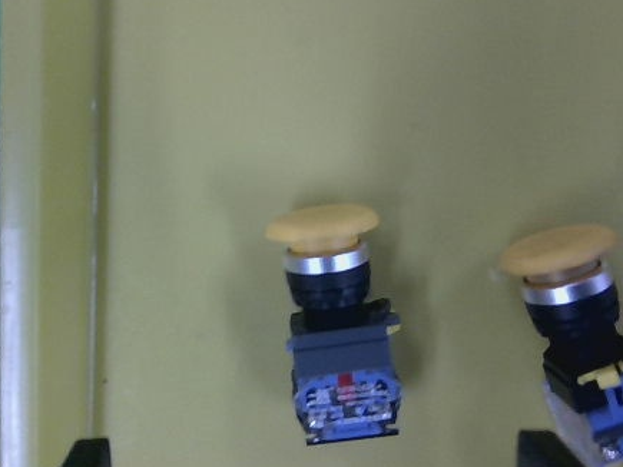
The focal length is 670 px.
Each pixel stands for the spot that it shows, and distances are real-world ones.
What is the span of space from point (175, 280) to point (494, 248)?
119 millimetres

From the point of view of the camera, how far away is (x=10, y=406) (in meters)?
0.23

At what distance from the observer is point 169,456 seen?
0.843 feet

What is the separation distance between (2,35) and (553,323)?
206mm

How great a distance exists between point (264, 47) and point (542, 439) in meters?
0.16

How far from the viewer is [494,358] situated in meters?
0.26

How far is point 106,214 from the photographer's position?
0.24 m

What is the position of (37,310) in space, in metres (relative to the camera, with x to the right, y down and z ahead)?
(-0.093, 0.026, 0.223)

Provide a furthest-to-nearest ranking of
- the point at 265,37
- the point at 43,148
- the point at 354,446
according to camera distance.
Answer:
the point at 354,446, the point at 265,37, the point at 43,148

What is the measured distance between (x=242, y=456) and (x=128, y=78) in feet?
0.49

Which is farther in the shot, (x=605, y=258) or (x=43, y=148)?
(x=605, y=258)

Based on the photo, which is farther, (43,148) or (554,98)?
(554,98)

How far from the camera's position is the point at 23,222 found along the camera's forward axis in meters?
0.22

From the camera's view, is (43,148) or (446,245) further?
(446,245)

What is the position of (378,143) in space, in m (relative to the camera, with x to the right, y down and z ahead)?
(0.025, -0.033, 0.246)

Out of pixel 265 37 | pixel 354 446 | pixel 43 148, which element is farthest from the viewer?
pixel 354 446

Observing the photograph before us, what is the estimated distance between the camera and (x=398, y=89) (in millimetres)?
243

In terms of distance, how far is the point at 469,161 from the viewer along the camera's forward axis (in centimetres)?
24.8

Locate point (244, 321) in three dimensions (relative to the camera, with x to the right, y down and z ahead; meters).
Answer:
(-0.026, 0.033, 0.252)

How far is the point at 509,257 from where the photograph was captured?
246 millimetres

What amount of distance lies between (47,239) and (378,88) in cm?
12.9

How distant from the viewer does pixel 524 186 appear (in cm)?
24.9

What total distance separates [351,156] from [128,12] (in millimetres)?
97
